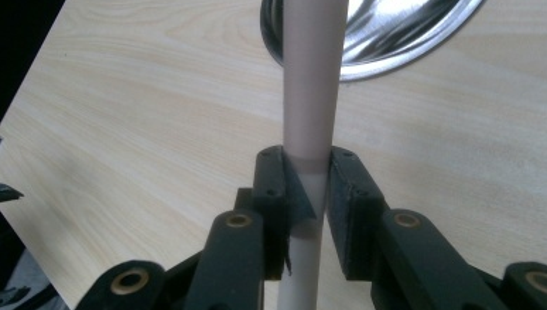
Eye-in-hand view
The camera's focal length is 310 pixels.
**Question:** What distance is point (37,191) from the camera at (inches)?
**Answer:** 12.6 inches

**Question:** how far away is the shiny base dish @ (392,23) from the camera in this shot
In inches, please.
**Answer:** 6.7 inches

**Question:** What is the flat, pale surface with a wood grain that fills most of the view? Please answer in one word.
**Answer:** Table

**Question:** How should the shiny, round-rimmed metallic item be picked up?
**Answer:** Grip it gently by the rim.

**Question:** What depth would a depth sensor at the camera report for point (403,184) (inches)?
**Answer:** 5.9 inches

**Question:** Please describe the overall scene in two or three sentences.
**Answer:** A dark gripper with two jaws is positioned around a long, smooth, pale cylindrical rod. Beneath them is a light surface with a wood grain, and a shiny metallic item with a rounded rim is partly visible behind the rod. The area beyond the left edge of the surface is mostly dark.

